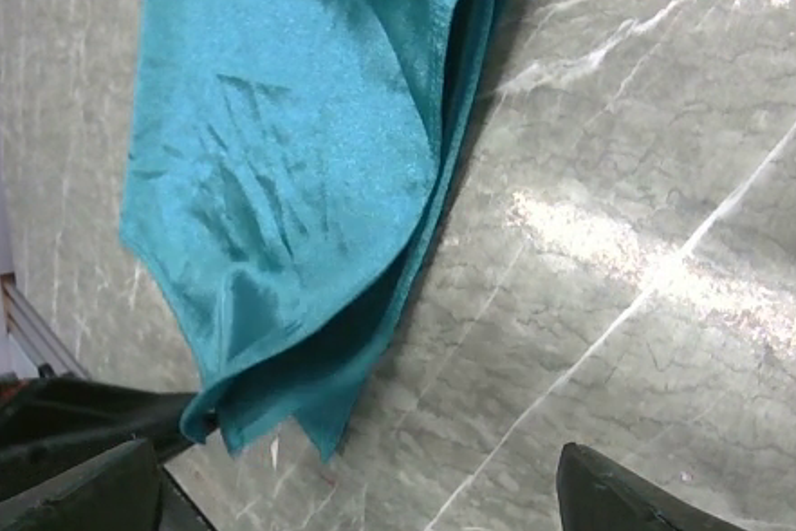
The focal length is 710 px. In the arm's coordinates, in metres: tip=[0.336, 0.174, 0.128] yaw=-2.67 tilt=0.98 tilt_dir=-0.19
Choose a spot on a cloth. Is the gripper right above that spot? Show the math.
Cloth: pixel (305, 71)
Going straight down, the gripper lands at: (647, 352)
Offset right in the image ~ -0.169 m
Offset up in the image ~ 0.089 m
Image right, in the arm's axes = (cos(yaw), sin(yaw)) = (cos(-2.67), sin(-2.67)) = (-0.891, -0.454)
Image up, in the arm's axes = (-sin(yaw), cos(yaw)) = (0.454, -0.891)
Move = offset right * image right + offset up * image up = -0.169 * (-0.891, -0.454) + 0.089 * (0.454, -0.891) = (0.191, -0.003) m
Goal = tip + move = (0.336, 0.174) + (0.191, -0.003) = (0.527, 0.171) m
Distance to move = sqrt(0.191**2 + (-0.003)**2) = 0.191 m
Lined up (within 0.02 m)? 0.191 >= 0.02, so no
